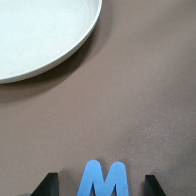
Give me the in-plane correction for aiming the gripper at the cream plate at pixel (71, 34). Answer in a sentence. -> Jog 37 millimetres left and 144 millimetres up.
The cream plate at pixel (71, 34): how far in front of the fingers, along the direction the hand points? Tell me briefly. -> Estimated 68 millimetres.
